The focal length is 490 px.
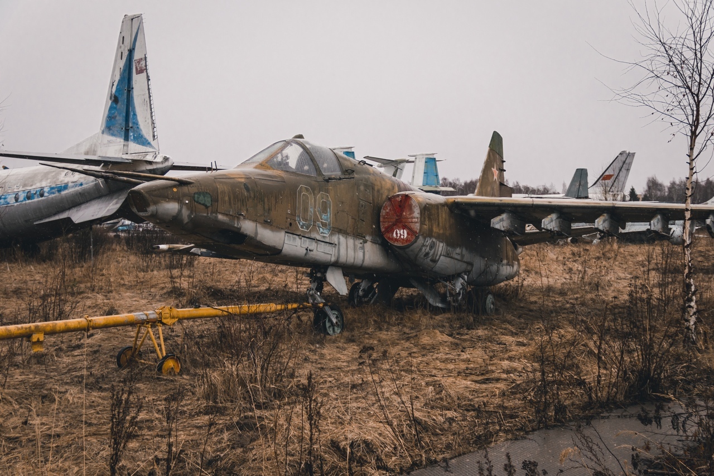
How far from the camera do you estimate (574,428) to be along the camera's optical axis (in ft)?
12.5

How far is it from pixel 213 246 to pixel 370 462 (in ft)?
12.7

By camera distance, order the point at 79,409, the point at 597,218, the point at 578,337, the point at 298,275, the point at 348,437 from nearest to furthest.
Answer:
1. the point at 348,437
2. the point at 79,409
3. the point at 578,337
4. the point at 597,218
5. the point at 298,275

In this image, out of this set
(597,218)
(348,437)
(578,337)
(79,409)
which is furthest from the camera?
(597,218)

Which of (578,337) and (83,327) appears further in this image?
(578,337)

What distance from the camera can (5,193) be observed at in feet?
50.4

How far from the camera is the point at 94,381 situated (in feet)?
16.5

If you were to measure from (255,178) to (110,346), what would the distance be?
119 inches

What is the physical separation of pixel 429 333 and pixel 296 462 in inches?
173

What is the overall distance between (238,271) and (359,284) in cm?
544

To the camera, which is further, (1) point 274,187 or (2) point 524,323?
(2) point 524,323

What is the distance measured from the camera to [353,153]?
34562mm

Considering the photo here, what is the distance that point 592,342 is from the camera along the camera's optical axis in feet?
19.6

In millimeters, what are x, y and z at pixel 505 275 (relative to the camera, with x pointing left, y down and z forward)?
(-3300, 830, 10969)

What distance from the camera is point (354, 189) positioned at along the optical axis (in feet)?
25.9

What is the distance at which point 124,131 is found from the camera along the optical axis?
15102 mm

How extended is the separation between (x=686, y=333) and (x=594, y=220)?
11.3 ft

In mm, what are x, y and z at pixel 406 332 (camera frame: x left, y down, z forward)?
(-788, 1497, 7801)

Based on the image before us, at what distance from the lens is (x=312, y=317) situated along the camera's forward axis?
29.1 ft

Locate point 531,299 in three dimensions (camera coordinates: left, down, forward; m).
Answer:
(-4.22, 1.48, 11.91)

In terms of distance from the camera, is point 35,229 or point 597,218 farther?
point 35,229

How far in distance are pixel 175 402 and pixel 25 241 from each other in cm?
1482

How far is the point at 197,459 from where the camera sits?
322 centimetres
